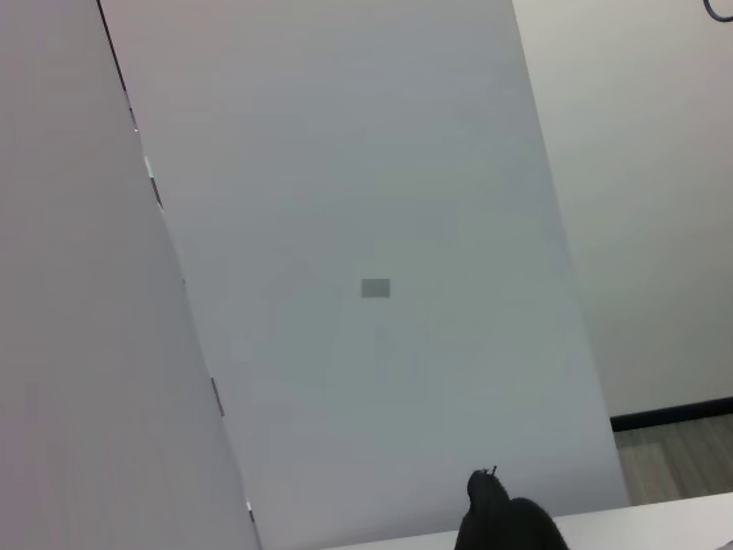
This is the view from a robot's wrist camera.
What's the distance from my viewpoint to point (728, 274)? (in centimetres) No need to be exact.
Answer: 236 cm
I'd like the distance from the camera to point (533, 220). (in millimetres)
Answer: 781 mm
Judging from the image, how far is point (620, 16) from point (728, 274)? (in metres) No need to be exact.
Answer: 0.82 m
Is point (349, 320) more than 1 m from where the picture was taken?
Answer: No
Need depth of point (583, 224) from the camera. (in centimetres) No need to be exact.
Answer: 237 cm
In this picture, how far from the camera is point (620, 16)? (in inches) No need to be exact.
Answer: 88 in
